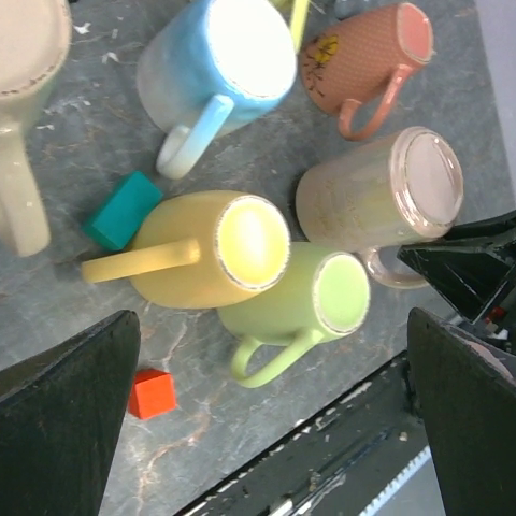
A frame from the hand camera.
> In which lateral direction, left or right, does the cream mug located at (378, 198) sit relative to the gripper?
right
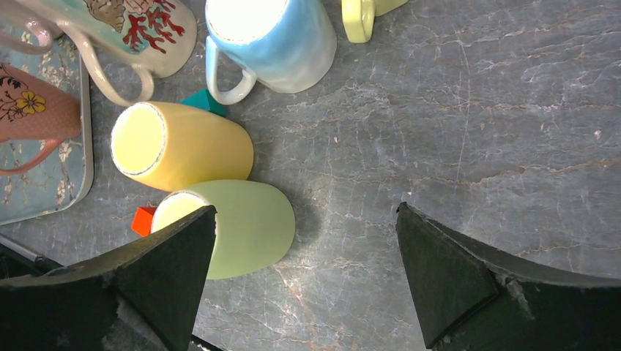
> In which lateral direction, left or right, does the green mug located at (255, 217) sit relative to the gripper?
left
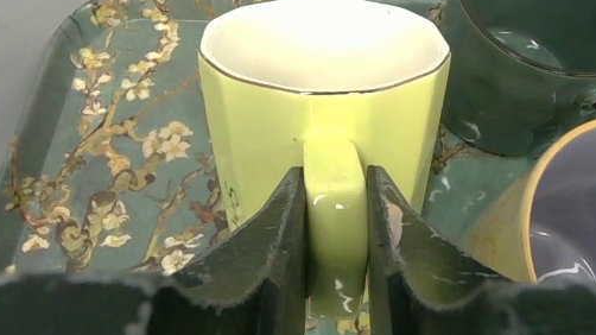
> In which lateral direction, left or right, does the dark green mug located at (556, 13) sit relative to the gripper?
right
